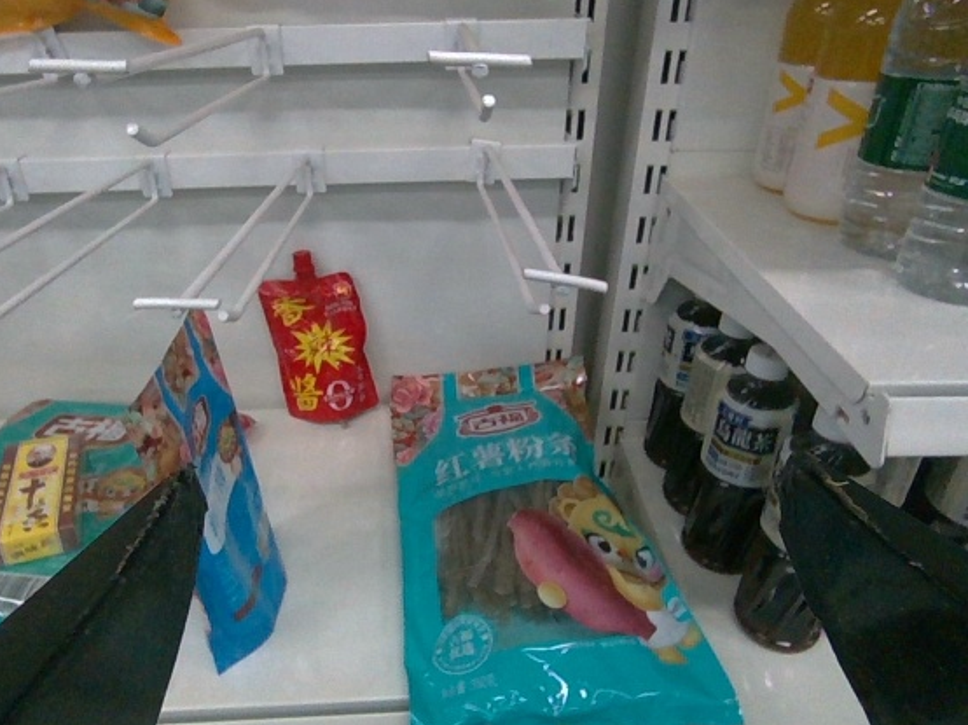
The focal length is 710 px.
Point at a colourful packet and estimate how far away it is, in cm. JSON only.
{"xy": [313, 311], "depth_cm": 68.3}
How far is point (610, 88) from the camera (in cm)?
62.3
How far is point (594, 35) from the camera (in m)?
0.588
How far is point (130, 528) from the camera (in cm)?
8.3
